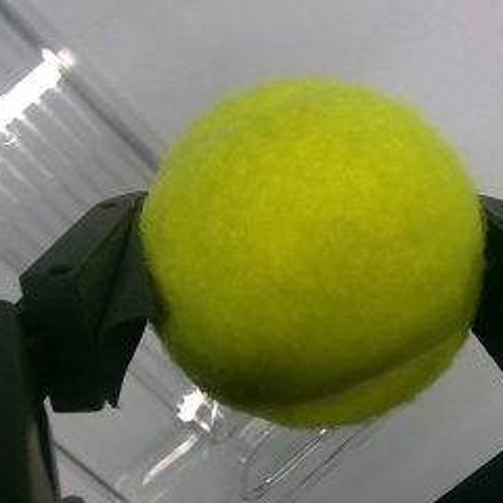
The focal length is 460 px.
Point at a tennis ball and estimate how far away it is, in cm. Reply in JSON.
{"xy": [313, 227], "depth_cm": 7.5}
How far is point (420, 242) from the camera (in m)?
0.08
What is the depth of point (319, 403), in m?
0.08
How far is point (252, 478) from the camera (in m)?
0.25
